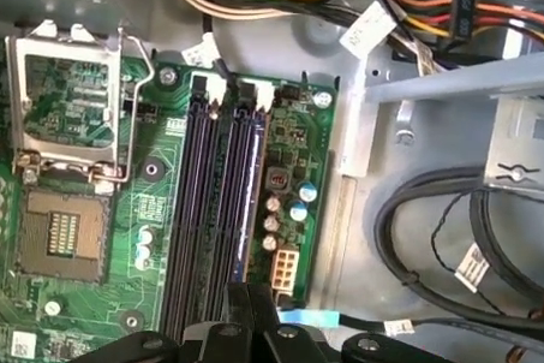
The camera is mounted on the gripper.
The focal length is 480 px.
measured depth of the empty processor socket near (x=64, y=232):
22 cm
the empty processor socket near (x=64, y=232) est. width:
4 cm
